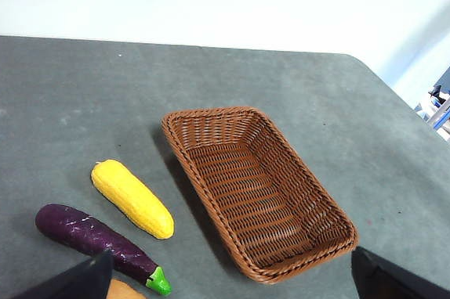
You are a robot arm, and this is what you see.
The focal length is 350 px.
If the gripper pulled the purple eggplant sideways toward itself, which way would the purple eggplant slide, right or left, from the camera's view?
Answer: right
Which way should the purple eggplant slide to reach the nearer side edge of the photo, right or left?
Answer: left
